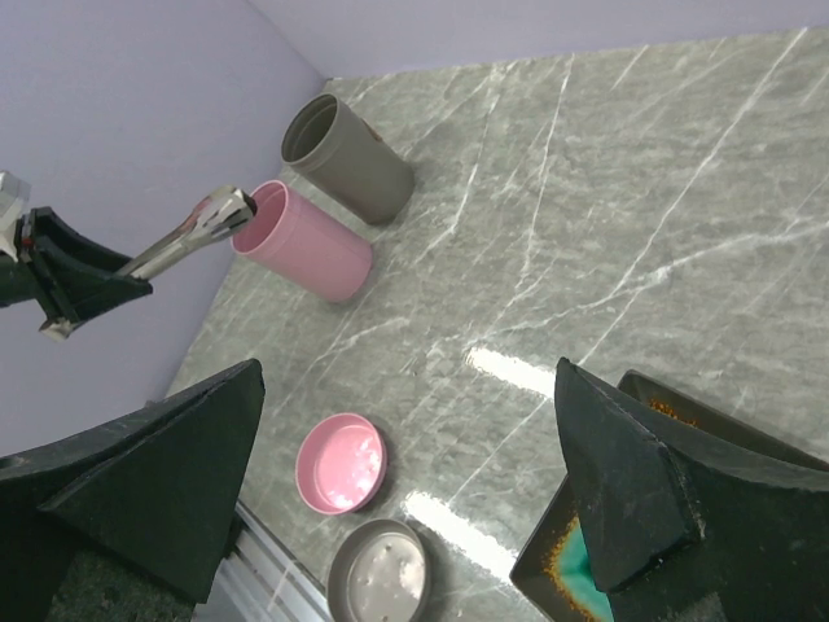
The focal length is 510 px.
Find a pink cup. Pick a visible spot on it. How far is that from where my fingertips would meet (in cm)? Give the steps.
Where the fingertips would meet: pixel (405, 371), depth ≈ 14.9 cm
Pink cup: pixel (292, 239), depth ≈ 60.7 cm
Forward = object depth − fingertip depth = 60.7 − 14.9 = 45.8 cm
Right of the fingertips ≈ -15.2 cm
Down from the fingertips ≈ -10.1 cm
Total distance = √(forward² + right² + down²) = √(45.8² + (-15.2)² + (-10.1)²) = 49.3 cm
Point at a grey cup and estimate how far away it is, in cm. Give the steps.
Pixel: (332, 148)
Edge pixels: (294, 118), (406, 202)
Apparent size = √((406 − 294)² + (202 − 118)²) = 140 px
True size ≈ 18.6 cm
Depth = focal length × true size ÷ apparent size = 510 × 18.6 ÷ 140 = 67.8 cm
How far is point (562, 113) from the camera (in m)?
0.613
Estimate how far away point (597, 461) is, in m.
0.110
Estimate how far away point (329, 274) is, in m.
0.660
